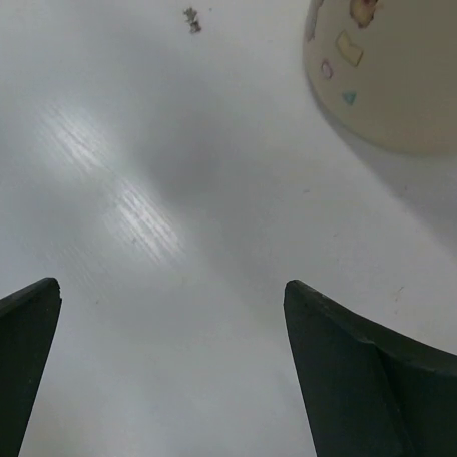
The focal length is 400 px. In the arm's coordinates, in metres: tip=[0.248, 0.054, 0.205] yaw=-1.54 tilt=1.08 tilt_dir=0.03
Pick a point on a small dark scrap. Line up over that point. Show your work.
Small dark scrap: at (190, 14)
Spot straight below the gripper: (181, 306)
Error right in the picture: about 0.008 m
Error up in the picture: about 0.288 m
Picture right, in the arm's axes = (cos(yaw), sin(yaw)) = (cos(-1.54), sin(-1.54)) = (0.031, -1.000)
Picture up, in the arm's axes = (-sin(yaw), cos(yaw)) = (1.000, 0.031)
Move = error right * picture right + error up * picture up = 0.008 * (0.031, -1.000) + 0.288 * (1.000, 0.031) = (0.288, 0.001) m
Target = tip + move = (0.248, 0.054) + (0.288, 0.001) = (0.536, 0.055) m
Length of the move = sqrt(0.288^2 + 0.001^2) = 0.288 m
Lined up to begin with (within 0.02 m)? 0.288 >= 0.02, so no
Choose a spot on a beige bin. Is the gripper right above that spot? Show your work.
Beige bin: at (402, 69)
Spot straight below the gripper: (181, 306)
Error right in the picture: about 0.147 m
Error up in the picture: about 0.149 m
Picture right, in the arm's axes = (cos(yaw), sin(yaw)) = (cos(-1.54), sin(-1.54)) = (0.031, -1.000)
Picture up, in the arm's axes = (-sin(yaw), cos(yaw)) = (1.000, 0.031)
Move = error right * picture right + error up * picture up = 0.147 * (0.031, -1.000) + 0.149 * (1.000, 0.031) = (0.154, -0.142) m
Target = tip + move = (0.248, 0.054) + (0.154, -0.142) = (0.402, -0.088) m
Length of the move = sqrt(0.154^2 + (-0.142)^2) = 0.209 m
Lined up (within 0.02 m)? 0.209 >= 0.02, so no
